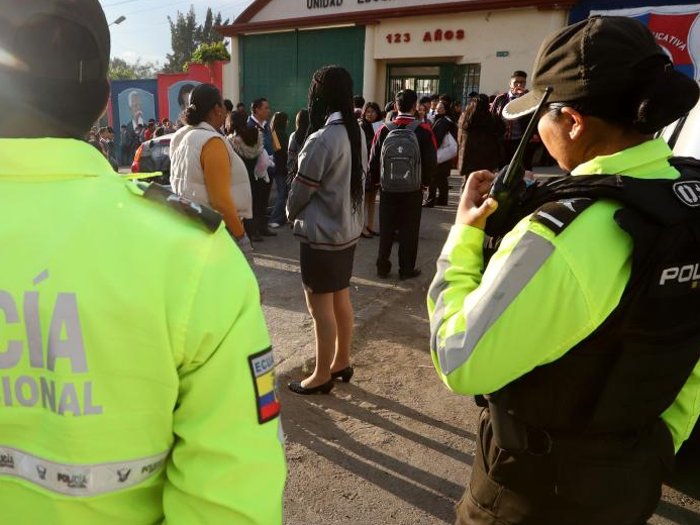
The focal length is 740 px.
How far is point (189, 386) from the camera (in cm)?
95.4
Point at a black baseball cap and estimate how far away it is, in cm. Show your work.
Location: (592, 63)
Opposite edges: (503, 108), (654, 38)
Size in pixels = sqrt((654 - 503)**2 + (108 - 38)**2) = 166 px
Real size ~ 29.1 cm
Depth = focal length * real size / size in pixels = 740 * 29.1 / 166 = 129.7 cm
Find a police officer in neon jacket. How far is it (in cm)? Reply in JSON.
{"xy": [26, 370], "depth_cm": 92.8}
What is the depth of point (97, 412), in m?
0.922
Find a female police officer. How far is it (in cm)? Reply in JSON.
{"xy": [585, 333], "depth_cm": 123.1}
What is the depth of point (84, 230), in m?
0.900
